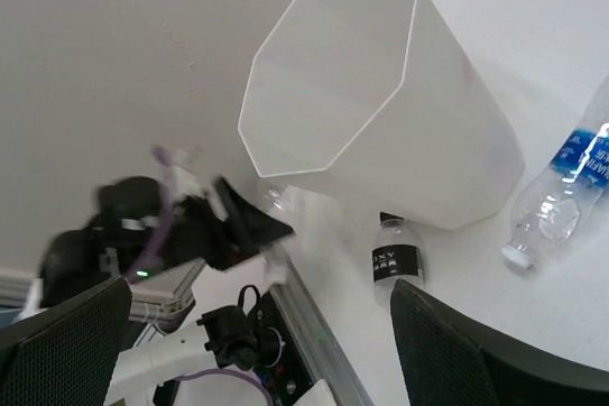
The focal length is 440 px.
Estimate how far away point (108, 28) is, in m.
0.613
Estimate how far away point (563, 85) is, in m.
0.510
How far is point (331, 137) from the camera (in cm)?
53.8
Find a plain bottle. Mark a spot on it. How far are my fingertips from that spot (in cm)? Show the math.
Where the fingertips would meet: pixel (259, 282), depth ≈ 14.9 cm
Plain bottle: pixel (559, 199), depth ≈ 44.6 cm
Forward = object depth - fingertip depth = 44.6 - 14.9 = 29.7 cm
Right of the fingertips ≈ 29.4 cm
Down from the fingertips ≈ -5.2 cm
Distance = sqrt(forward^2 + right^2 + down^2) = sqrt(29.7^2 + 29.4^2 + (-5.2)^2) = 42.1 cm
